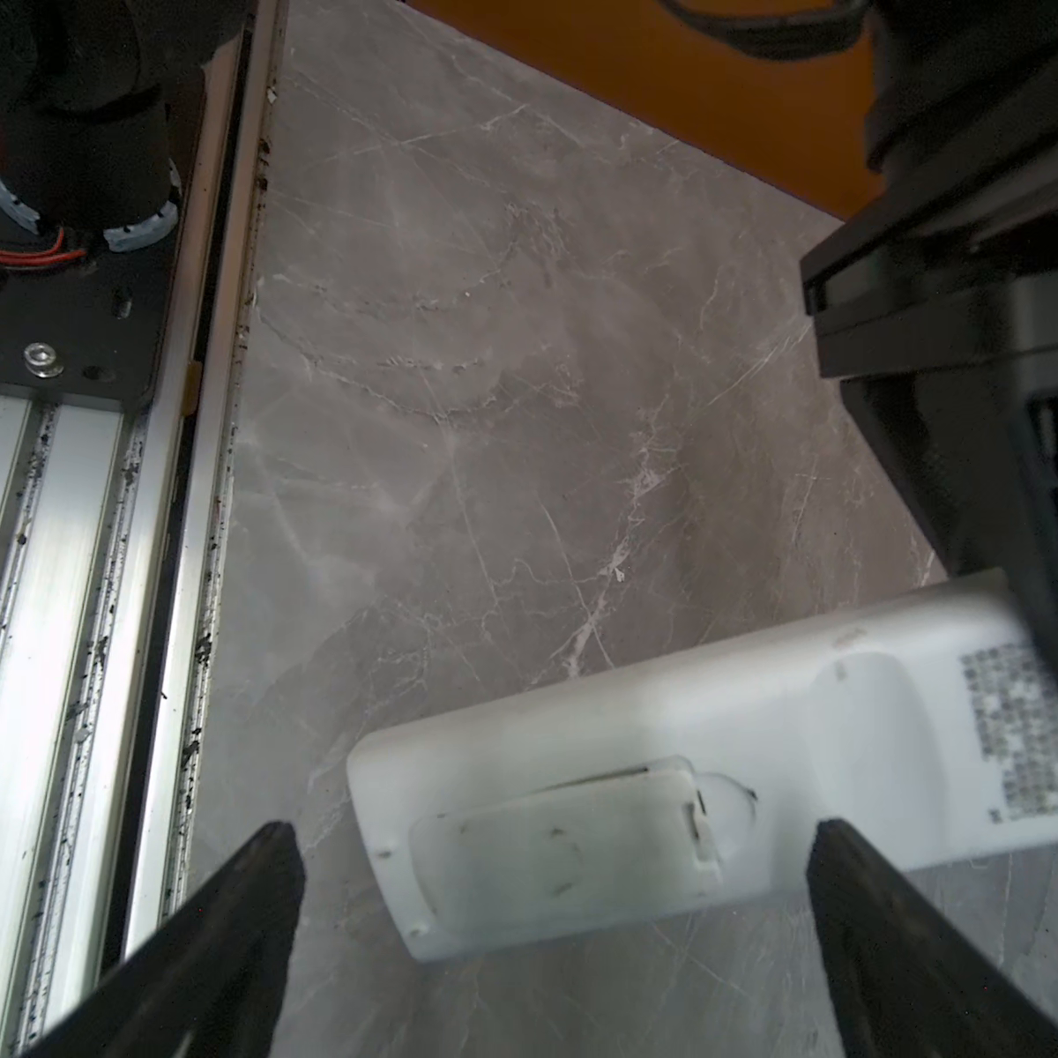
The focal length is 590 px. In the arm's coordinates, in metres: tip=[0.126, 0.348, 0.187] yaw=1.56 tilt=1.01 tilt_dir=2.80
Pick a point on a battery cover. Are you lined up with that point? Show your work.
Battery cover: at (564, 847)
Going straight down, the gripper lands at: (494, 846)
Error right in the picture ~ 0.012 m
Error up in the picture ~ 0.000 m
Picture right, in the arm's axes = (cos(yaw), sin(yaw)) = (cos(1.56), sin(1.56)) = (0.011, 1.000)
Picture up, in the arm's axes = (-sin(yaw), cos(yaw)) = (-1.000, 0.011)
Move = error right * picture right + error up * picture up = 0.012 * (0.011, 1.000) + 0.000 * (-1.000, 0.011) = (0.000, 0.012) m
Goal = tip + move = (0.126, 0.348) + (0.000, 0.012) = (0.126, 0.360) m
Length of the move = sqrt(0.000**2 + 0.012**2) = 0.012 m
Lined up (within 0.02 m)? 0.012 < 0.02, so yes
